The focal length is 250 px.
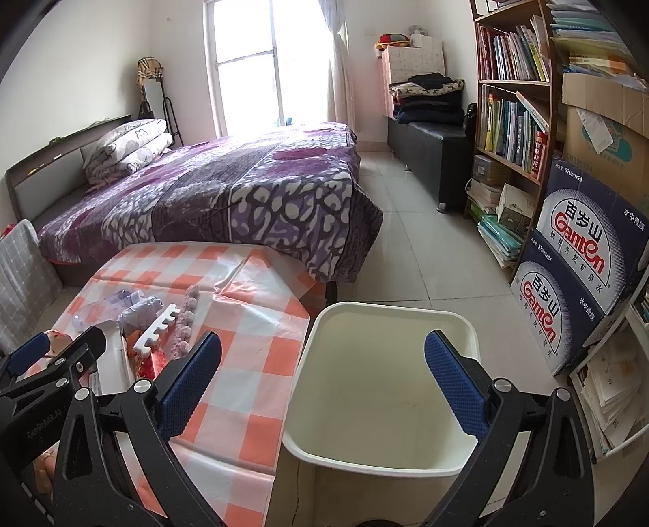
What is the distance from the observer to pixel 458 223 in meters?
1.060

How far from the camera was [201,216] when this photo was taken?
556mm

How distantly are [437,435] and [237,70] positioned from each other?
3.050 metres

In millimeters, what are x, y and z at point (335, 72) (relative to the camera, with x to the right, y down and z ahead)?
(101, -1771, 1805)

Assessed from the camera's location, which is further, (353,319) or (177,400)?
(353,319)

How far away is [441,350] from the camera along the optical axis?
0.092 meters

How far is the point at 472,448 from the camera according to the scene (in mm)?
183

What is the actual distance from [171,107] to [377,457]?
3.292 metres

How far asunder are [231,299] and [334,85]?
90.32 inches

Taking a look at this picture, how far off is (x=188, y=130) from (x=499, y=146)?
2.903 metres

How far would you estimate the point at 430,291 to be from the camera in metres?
0.734

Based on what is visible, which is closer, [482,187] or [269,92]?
[482,187]

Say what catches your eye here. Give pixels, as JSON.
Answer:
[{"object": "cream bin", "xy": [385, 466]}]

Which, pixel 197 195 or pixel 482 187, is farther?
pixel 482 187

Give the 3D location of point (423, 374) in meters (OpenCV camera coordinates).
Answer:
(0.175, 0.194, 0.388)

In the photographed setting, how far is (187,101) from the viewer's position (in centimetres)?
202.5

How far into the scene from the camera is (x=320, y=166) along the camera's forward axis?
626 millimetres

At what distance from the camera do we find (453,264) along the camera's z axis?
32.53 inches
